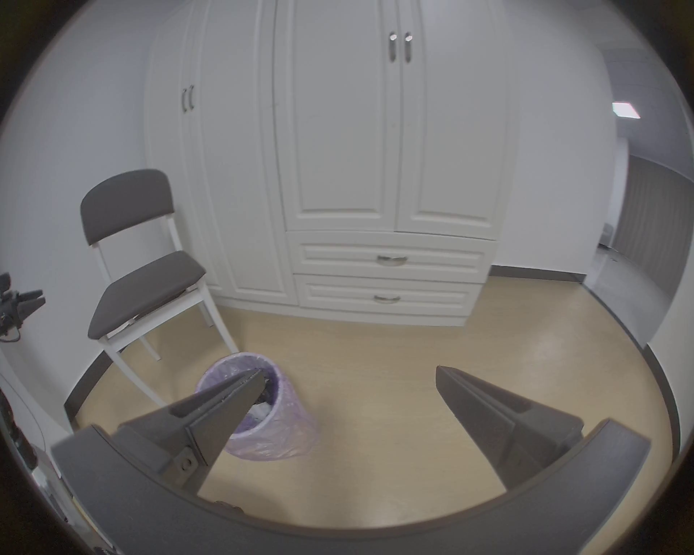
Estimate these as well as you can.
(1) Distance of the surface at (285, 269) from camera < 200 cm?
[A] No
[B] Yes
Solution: [B] Yes
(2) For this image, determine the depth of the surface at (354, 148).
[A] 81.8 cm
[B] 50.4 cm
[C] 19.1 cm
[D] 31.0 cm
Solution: [B] 50.4 cm
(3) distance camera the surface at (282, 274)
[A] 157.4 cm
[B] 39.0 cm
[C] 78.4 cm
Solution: [C] 78.4 cm
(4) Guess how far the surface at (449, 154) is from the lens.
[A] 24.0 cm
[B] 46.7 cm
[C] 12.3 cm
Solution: [B] 46.7 cm
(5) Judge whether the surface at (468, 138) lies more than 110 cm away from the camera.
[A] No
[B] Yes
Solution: [A] No
